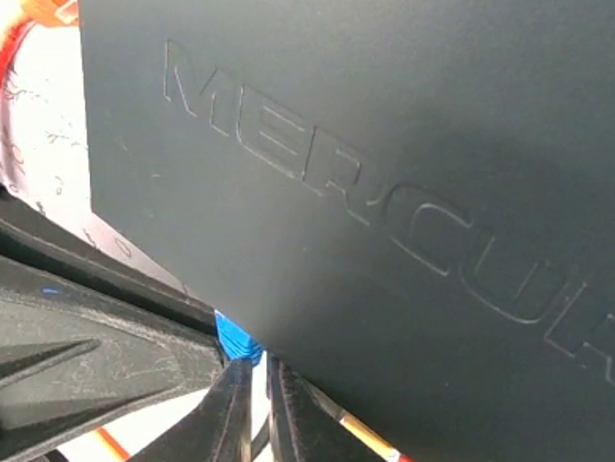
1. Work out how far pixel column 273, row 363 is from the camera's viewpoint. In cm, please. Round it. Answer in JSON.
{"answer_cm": 14}
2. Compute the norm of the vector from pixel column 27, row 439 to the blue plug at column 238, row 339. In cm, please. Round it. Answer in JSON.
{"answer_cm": 6}
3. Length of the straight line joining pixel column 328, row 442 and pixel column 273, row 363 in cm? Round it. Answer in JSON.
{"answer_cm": 5}
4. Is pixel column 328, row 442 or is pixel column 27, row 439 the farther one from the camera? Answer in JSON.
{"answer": "pixel column 27, row 439"}
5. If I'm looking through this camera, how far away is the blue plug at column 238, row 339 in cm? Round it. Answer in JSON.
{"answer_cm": 15}
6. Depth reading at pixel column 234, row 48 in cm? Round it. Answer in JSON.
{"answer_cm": 10}
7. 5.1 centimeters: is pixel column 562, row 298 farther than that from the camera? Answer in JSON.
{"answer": true}
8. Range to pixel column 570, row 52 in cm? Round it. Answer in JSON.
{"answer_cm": 7}
